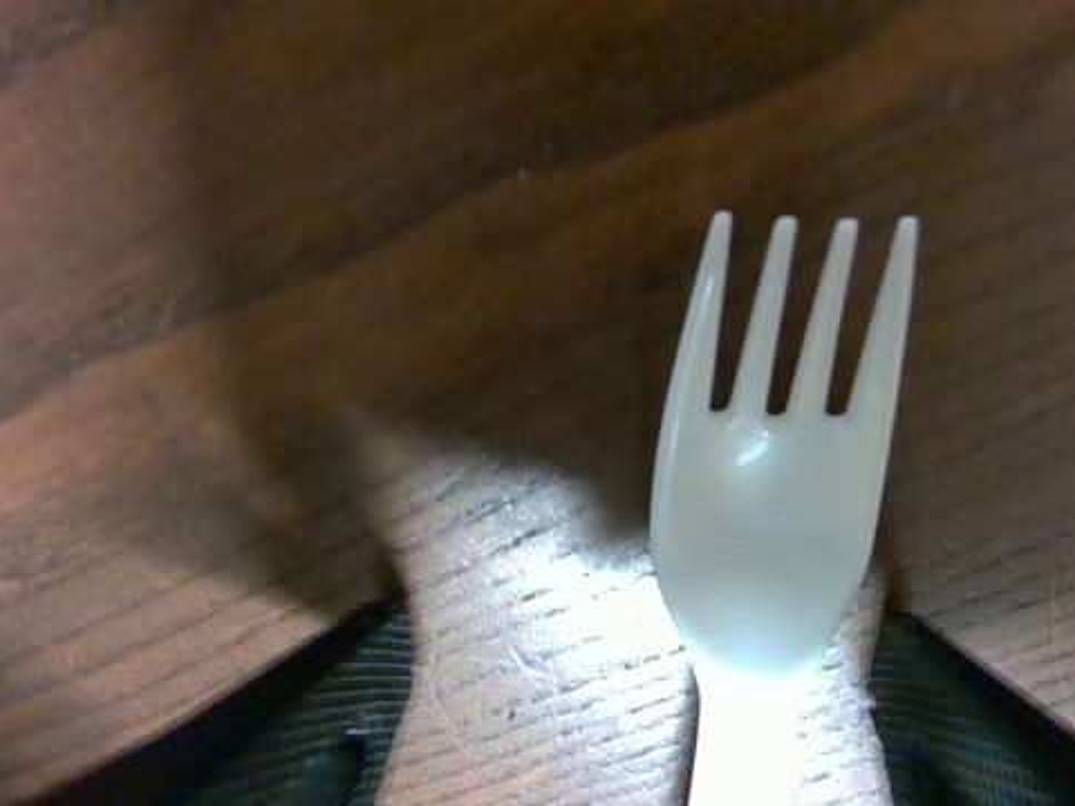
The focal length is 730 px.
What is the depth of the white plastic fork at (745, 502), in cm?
8.6
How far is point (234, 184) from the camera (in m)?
0.075
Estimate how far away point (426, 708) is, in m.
0.103
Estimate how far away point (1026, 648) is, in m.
0.095
